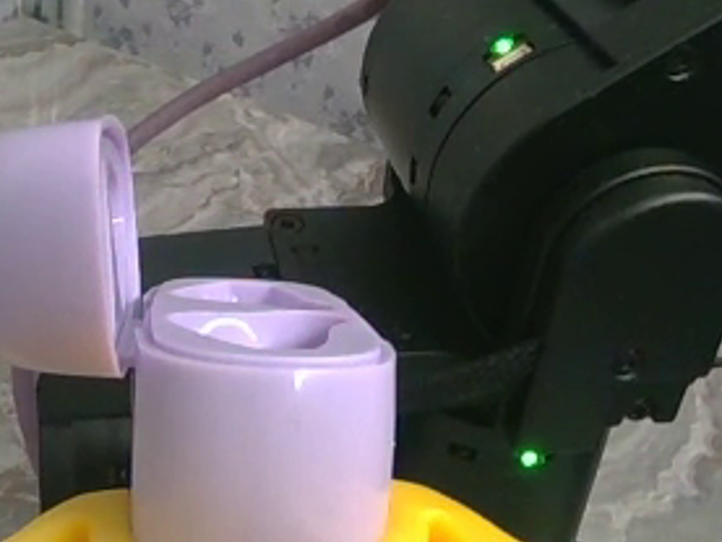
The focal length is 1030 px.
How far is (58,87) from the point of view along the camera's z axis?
72.2cm

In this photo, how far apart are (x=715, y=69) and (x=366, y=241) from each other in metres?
0.063

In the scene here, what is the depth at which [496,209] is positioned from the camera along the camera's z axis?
158 mm

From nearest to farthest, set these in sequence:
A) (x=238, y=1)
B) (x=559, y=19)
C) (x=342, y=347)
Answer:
1. (x=342, y=347)
2. (x=559, y=19)
3. (x=238, y=1)

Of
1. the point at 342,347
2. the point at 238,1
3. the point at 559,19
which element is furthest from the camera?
the point at 238,1

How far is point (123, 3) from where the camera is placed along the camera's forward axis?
33.75 inches

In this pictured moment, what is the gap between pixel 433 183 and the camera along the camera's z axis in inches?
6.52

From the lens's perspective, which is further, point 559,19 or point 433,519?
point 559,19

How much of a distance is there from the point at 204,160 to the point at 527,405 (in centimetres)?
52.7

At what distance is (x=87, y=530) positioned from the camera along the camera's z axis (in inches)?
3.13

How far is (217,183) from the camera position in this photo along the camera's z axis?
658 mm

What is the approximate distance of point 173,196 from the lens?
63.2cm

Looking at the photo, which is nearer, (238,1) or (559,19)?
(559,19)

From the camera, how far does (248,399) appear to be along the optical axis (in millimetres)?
71

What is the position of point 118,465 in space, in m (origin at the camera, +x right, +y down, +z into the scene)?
(-0.045, 0.036, 0.189)

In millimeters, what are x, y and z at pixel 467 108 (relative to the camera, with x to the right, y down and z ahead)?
(16, -25, 161)

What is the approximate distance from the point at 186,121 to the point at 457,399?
577 millimetres

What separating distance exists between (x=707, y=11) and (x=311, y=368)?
0.345 ft

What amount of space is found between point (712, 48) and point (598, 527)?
0.371m

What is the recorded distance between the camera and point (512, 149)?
15.2 cm

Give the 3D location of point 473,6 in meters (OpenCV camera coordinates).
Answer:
(0.018, -0.044, 0.171)

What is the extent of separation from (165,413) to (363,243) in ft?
0.363
